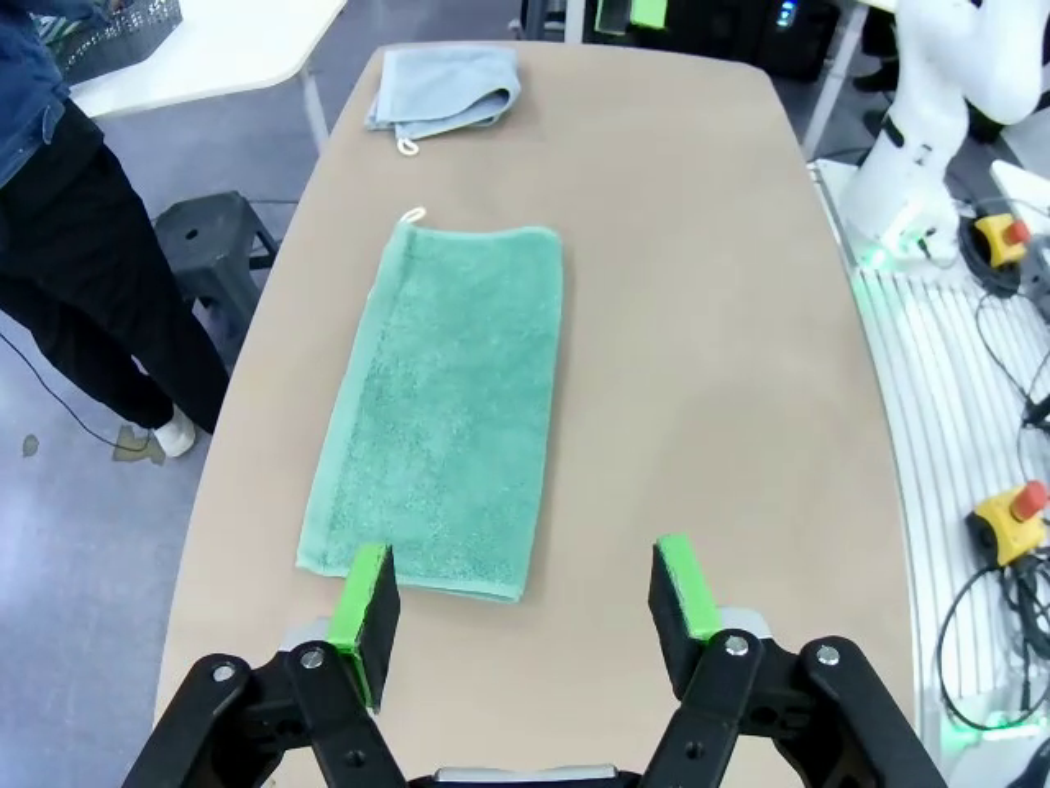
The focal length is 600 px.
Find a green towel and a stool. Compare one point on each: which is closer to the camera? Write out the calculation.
Green towel: pixel (435, 444), depth ≈ 46.5 cm
Stool: pixel (205, 233), depth ≈ 124.2 cm
Compare the depths: 46.5 < 124.2
Answer: green towel
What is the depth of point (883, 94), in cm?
221.9
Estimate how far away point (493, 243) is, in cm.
56.9
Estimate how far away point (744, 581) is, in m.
0.415
